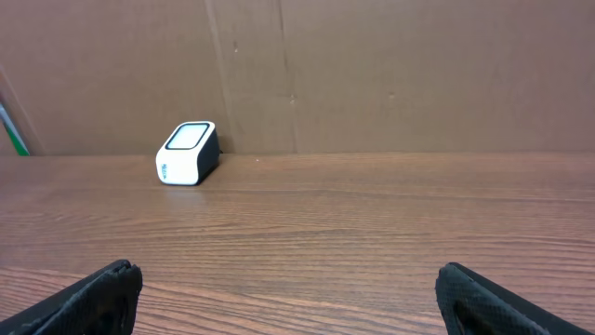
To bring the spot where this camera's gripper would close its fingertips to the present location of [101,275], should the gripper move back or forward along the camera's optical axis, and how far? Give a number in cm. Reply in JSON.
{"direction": "back", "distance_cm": 1.7}

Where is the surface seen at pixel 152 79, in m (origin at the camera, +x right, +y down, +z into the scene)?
(-0.319, -0.194, 0.670)

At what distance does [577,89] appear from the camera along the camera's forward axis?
490mm

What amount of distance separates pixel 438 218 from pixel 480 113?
25.5cm

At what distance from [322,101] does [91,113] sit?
0.594m

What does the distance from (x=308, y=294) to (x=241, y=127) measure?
0.435 m

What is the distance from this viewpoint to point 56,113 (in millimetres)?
797

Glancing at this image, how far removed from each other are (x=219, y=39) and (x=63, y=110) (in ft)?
1.666

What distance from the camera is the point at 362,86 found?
567 millimetres

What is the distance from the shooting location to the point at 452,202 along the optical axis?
1.425ft

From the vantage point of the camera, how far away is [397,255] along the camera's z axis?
1.157ft

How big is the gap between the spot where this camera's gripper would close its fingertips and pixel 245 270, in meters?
0.283

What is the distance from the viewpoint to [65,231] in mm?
475

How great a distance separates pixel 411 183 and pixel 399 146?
0.131m

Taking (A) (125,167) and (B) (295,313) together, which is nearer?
(B) (295,313)

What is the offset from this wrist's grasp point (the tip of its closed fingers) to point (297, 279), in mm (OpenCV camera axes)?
(3, 91, 240)

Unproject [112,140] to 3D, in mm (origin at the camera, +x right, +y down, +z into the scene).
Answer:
(-479, -66, 785)

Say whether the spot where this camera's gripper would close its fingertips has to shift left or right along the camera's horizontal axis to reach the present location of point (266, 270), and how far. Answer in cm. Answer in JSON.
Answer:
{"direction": "left", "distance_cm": 3.3}

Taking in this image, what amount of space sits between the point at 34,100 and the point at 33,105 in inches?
0.82

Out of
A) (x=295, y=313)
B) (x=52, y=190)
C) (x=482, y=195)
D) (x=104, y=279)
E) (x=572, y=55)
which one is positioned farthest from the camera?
(x=52, y=190)

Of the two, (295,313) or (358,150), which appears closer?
(295,313)

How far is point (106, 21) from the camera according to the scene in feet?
2.082

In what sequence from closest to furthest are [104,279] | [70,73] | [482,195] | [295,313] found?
[104,279]
[295,313]
[482,195]
[70,73]

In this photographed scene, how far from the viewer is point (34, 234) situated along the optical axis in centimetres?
47.6

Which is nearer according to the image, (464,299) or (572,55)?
(464,299)

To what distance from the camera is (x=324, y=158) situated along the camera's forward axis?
619mm

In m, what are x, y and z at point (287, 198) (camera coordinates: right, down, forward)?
(-0.012, 0.053, 0.493)
